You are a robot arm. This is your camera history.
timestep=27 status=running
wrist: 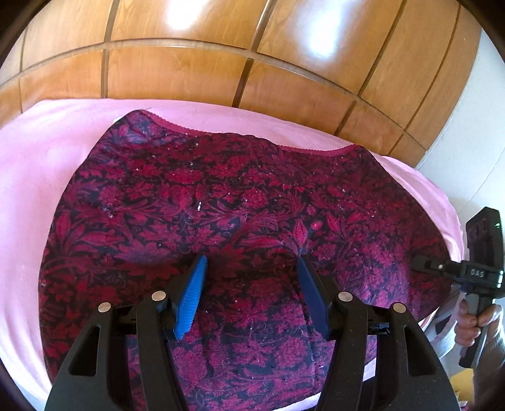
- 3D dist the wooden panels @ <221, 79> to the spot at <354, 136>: 53 centimetres
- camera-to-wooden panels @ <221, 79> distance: 43 centimetres
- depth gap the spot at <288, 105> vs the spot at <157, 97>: 11 centimetres
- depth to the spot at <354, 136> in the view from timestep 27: 64 centimetres
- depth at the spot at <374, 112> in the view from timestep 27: 56 centimetres
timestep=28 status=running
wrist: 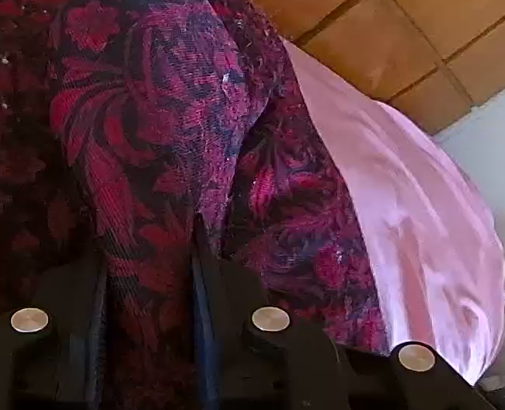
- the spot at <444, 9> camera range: 82 centimetres
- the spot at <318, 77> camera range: 75 centimetres
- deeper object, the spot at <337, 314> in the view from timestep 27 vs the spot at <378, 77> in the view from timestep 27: the spot at <378, 77> in the view from timestep 27
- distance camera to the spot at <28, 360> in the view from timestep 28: 7 centimetres
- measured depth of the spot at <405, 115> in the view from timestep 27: 56 centimetres
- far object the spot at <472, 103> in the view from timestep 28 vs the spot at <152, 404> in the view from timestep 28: the spot at <472, 103> in the view from timestep 28
